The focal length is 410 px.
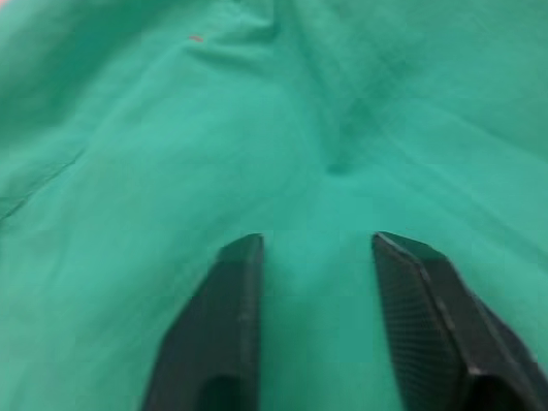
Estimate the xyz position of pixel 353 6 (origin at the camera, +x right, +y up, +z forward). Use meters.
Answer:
(0.021, 0.052, 0.106)

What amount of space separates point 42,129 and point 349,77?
3.28 inches

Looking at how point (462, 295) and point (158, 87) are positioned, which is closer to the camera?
point (462, 295)

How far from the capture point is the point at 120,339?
0.289ft

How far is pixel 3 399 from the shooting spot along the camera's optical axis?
0.289 feet

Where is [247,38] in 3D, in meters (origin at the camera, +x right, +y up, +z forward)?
(-0.008, 0.048, 0.116)

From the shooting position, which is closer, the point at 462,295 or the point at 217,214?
the point at 462,295

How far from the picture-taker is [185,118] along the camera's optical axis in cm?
11.0

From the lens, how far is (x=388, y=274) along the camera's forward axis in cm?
8.7

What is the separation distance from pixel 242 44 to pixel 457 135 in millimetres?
64

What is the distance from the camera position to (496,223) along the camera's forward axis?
9.7cm

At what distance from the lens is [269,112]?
11.3 centimetres

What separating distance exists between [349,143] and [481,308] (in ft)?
0.18

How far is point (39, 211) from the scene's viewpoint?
0.337 feet

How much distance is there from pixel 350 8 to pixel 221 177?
0.06 meters

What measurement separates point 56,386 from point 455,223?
9.8cm

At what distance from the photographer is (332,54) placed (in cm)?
10.9

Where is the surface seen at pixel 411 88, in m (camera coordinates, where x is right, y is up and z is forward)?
(0.037, 0.031, 0.108)

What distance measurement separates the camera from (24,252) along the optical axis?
10.1 centimetres

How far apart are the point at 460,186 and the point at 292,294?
5.0cm

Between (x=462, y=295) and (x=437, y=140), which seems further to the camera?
(x=437, y=140)
